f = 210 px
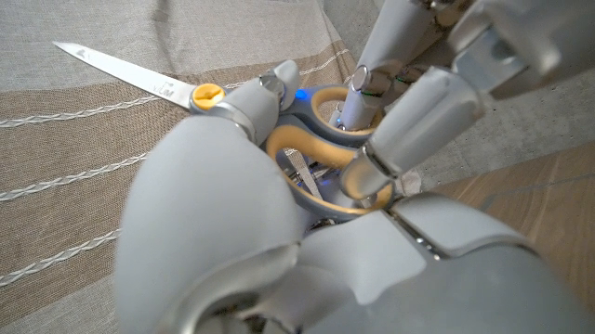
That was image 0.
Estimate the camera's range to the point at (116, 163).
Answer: 37.6 centimeters.
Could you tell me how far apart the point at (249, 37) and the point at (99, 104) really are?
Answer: 43.6 centimeters.
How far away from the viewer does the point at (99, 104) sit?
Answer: 39.4 centimeters.
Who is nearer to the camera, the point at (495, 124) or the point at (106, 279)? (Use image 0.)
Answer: The point at (106, 279).
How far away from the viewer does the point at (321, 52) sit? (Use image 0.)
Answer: 79.3 centimeters.
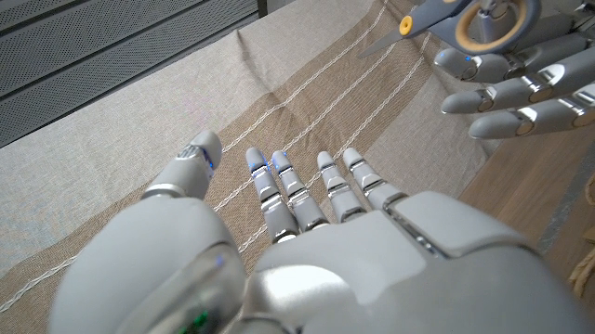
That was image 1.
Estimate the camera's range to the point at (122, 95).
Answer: 58.6 centimeters.
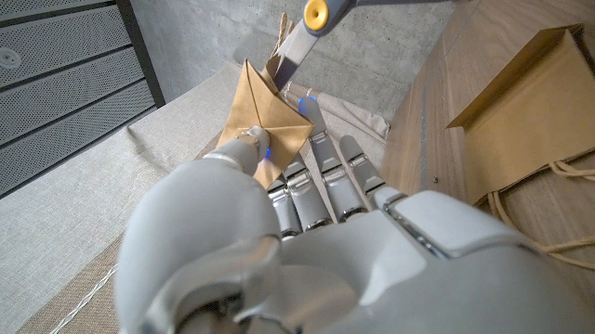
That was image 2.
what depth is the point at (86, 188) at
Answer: 53.3 centimeters.
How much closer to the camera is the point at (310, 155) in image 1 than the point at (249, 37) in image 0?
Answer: 9.0 centimeters.
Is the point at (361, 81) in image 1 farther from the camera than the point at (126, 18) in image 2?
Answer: No.
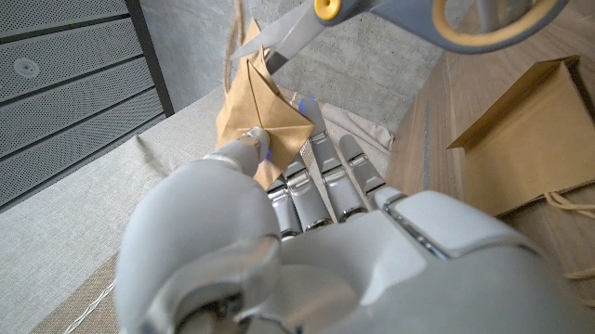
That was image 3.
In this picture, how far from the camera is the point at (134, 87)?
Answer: 132.2 centimeters.
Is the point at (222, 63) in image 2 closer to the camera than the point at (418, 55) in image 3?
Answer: No.
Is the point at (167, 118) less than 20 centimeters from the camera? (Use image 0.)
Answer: No.
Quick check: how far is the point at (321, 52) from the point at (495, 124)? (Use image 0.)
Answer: 59.8 centimeters.
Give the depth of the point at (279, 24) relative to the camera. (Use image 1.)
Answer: 73.9 centimeters.
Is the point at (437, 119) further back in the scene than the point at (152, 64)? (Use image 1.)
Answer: No.
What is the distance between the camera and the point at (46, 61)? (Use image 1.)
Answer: 95.3 centimeters.
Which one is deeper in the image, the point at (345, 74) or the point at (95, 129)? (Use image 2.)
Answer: The point at (95, 129).
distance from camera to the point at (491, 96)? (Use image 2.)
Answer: 23.7 centimeters.
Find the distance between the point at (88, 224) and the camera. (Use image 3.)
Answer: 50.2 centimeters.
